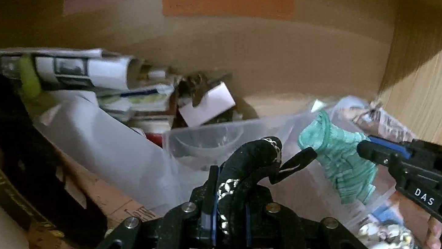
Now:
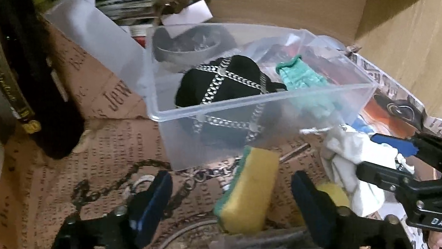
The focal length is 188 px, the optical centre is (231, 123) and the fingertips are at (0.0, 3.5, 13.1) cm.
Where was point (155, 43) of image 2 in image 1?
[174, 142]
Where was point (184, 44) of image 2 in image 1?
[205, 137]
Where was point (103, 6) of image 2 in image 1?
[108, 97]
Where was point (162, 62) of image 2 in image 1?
[183, 158]
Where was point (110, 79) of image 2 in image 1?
[132, 203]
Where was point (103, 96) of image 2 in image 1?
[125, 212]
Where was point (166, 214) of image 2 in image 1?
out of view
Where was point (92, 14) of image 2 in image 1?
[97, 117]
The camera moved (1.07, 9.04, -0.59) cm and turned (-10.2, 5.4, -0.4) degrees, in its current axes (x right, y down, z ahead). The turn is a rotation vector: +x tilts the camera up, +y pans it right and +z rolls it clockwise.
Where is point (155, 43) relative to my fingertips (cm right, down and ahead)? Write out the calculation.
Same point in image 1: (174, 142)
Lens distortion: too large to triangulate
Estimated depth ≈ 22.0 cm
Right of the camera ≈ -10.1 cm
Down from the camera ≈ -10.6 cm
Offset = (right, down, depth) - fingertips = (-10.1, -10.6, 22.0) - (0.0, 3.5, 13.1) = (-10.1, -14.1, 8.9) cm
Between the fingers? no
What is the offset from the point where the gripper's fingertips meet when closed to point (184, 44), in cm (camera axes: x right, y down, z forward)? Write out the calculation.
Same point in image 1: (205, 137)
Lens distortion: too large to triangulate
Estimated depth ≈ 24.1 cm
Right of the camera ≈ -6.6 cm
Down from the camera ≈ -11.1 cm
Offset = (right, down, depth) - fingertips = (-6.6, -11.1, 24.1) - (0.0, 3.5, 13.1) = (-6.6, -14.6, 11.0) cm
Between the fingers? no
